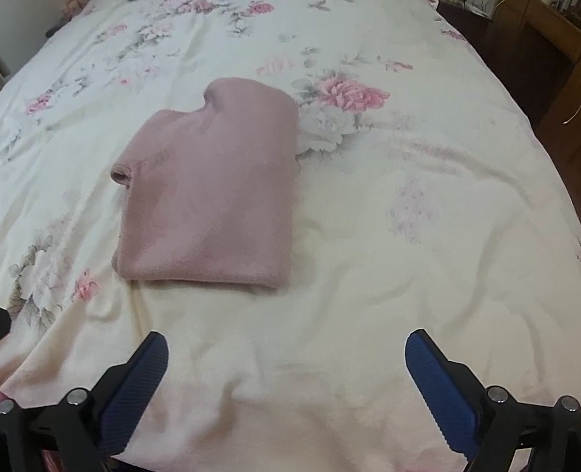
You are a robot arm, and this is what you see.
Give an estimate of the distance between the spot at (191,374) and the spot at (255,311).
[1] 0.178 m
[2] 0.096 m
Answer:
2
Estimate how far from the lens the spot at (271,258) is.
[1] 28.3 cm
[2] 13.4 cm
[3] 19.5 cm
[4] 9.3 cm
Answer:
1
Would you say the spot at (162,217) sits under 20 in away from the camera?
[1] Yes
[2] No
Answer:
1
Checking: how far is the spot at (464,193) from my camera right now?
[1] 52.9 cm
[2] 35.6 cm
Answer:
2
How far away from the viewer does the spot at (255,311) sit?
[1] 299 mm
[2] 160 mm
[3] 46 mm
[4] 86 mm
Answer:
1
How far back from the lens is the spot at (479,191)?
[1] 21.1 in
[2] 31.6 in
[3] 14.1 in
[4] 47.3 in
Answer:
3
